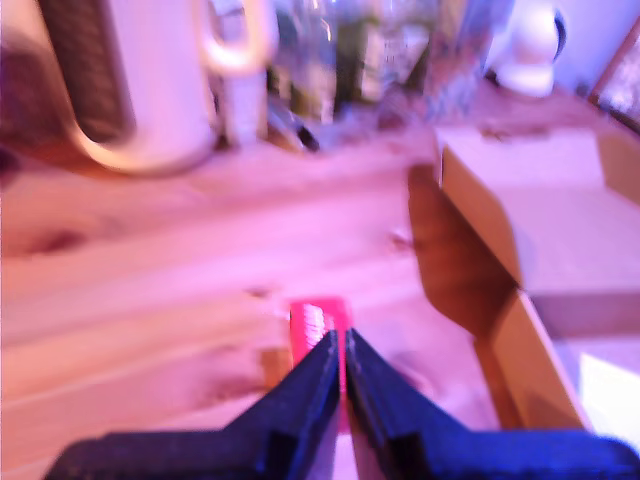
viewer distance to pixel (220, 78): 43.9 cm
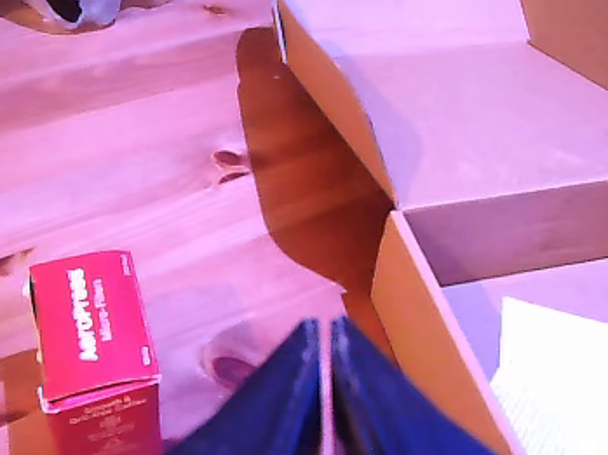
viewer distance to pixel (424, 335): 35.2 cm
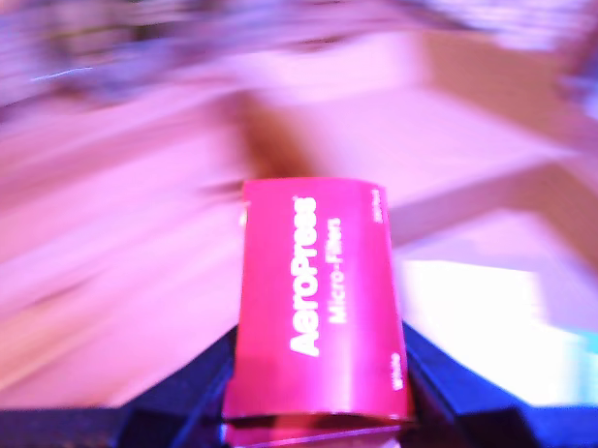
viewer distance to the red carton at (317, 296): 9.5 cm
